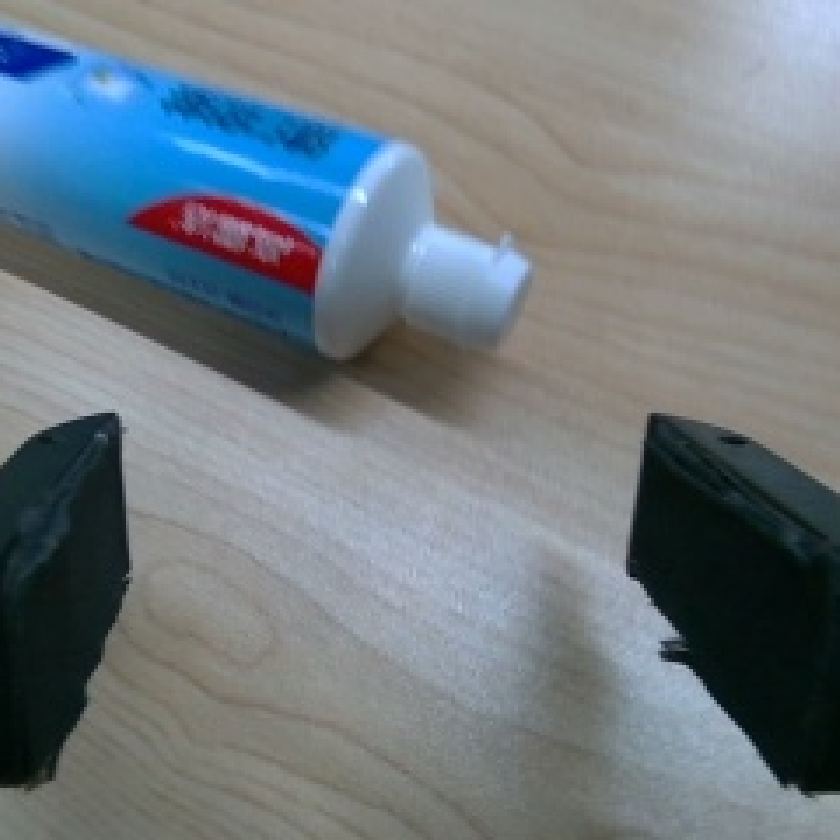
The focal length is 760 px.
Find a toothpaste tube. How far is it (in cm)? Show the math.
Position in the image: (82, 166)
Opposite edges: (56, 240), (124, 61)
Span in pixels = √((124 - 56)² + (240 - 61)²) = 191 px
Physical span ≈ 3.5 cm
Depth = focal length × physical span / span in pixels = 760 × 3.5 / 191 = 13.9 cm
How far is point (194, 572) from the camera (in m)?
0.130
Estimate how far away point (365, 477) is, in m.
0.135
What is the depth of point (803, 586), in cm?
6.7
